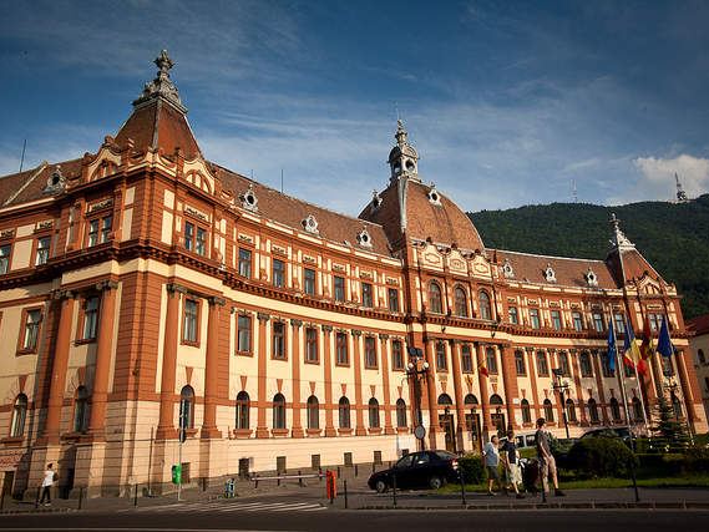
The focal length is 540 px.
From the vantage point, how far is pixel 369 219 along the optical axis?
189 ft

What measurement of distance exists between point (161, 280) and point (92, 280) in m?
3.73

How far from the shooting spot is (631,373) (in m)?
56.3

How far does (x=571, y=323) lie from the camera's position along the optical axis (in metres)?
58.8

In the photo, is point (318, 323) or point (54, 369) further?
point (318, 323)

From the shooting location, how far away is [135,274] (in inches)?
1128

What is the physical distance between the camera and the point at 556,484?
17.3 m

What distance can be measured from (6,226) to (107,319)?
13481mm

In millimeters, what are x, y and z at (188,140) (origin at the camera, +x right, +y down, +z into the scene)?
(-11111, -8444, 36504)

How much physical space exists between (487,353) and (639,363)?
13.2 m

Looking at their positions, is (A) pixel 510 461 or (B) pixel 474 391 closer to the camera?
(A) pixel 510 461

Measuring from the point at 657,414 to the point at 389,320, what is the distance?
3049 cm

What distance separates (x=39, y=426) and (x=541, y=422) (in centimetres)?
2576

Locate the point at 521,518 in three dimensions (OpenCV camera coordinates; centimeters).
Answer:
(422, 638, 1368)

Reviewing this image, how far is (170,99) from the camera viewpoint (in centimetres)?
3682

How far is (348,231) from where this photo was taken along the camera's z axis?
4872 cm

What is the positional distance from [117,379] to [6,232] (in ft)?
51.5

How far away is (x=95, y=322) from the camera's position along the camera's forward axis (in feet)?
96.7

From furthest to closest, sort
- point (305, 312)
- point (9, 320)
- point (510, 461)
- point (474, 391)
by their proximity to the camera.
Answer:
point (474, 391) → point (305, 312) → point (9, 320) → point (510, 461)

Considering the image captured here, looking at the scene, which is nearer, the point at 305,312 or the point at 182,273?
the point at 182,273

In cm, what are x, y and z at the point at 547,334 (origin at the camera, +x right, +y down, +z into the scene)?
(2016, 715, 5654)

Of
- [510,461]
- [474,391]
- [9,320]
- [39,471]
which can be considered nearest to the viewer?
[510,461]

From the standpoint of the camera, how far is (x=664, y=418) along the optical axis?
3831 centimetres
